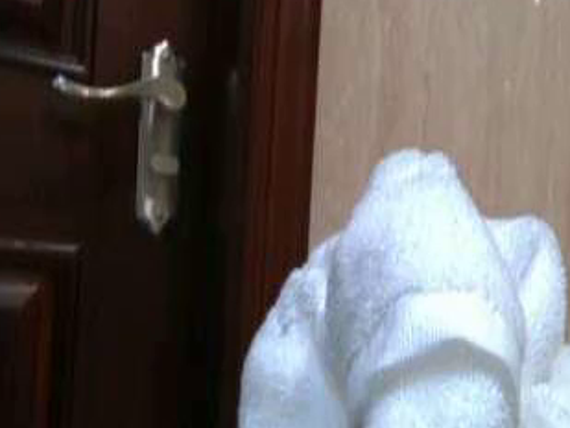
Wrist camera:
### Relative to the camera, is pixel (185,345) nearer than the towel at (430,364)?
no

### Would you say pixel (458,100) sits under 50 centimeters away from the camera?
no

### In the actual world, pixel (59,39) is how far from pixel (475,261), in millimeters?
Around 528 millimeters.

